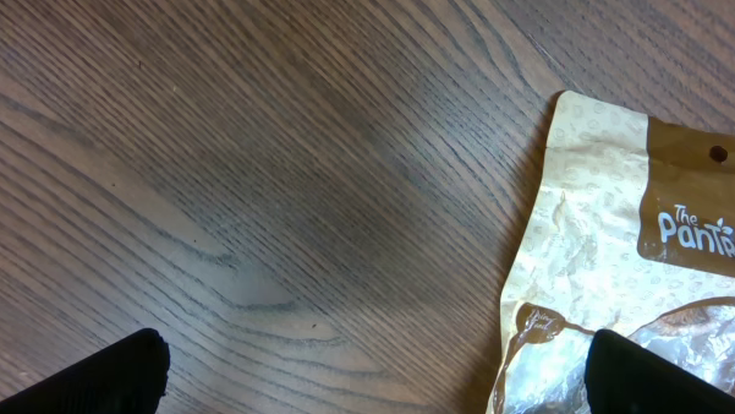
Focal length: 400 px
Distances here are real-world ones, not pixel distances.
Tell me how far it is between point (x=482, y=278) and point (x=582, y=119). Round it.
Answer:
approx. 9 centimetres
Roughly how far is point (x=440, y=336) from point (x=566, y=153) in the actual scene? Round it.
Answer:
approx. 11 centimetres
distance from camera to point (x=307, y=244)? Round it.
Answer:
approx. 19 centimetres
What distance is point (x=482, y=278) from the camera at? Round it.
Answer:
approx. 20 centimetres
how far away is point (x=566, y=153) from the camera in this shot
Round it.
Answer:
approx. 18 centimetres
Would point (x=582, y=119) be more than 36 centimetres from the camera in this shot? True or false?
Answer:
false
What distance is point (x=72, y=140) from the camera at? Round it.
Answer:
approx. 18 centimetres
